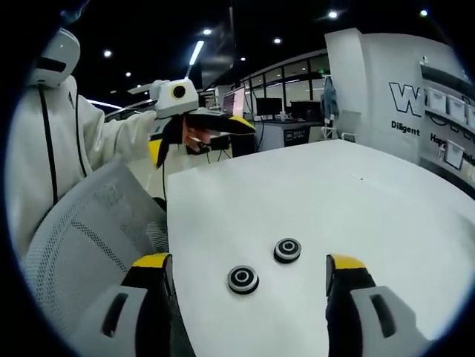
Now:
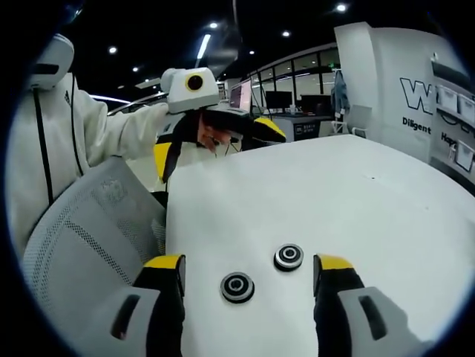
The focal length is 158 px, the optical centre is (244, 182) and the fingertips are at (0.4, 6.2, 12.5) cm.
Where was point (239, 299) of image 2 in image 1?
[244, 290]
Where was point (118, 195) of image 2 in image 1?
[121, 195]
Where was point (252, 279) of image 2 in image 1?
[256, 271]
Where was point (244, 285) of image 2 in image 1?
[249, 277]
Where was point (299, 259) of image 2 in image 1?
[297, 252]
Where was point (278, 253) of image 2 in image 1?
[278, 246]
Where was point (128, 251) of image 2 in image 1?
[131, 249]
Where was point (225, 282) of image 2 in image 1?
[231, 274]
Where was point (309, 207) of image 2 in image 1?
[303, 207]
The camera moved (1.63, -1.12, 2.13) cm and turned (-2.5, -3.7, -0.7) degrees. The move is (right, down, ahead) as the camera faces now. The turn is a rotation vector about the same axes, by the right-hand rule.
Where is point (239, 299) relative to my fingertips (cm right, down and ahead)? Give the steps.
Match in image 1: (244, 290)
Lens distortion: too large to triangulate
Depth ≈ 15.3 cm
Right of the camera ≈ -0.7 cm
Down from the camera ≈ 14.3 cm
From the fingertips = (right, down, depth) - fingertips = (-0.7, 14.3, 15.3) - (0.4, 6.2, 12.5) = (-1.1, 8.1, 2.8) cm
Between the fingers? no
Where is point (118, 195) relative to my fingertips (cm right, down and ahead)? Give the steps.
Match in image 1: (121, 195)
Lens distortion: too large to triangulate
Depth ≈ 22.2 cm
Right of the camera ≈ -23.5 cm
Down from the camera ≈ 2.4 cm
From the fingertips = (right, down, depth) - fingertips = (-23.5, 2.4, 22.2) - (0.4, 6.2, 12.5) = (-23.9, -3.8, 9.7) cm
Between the fingers? no
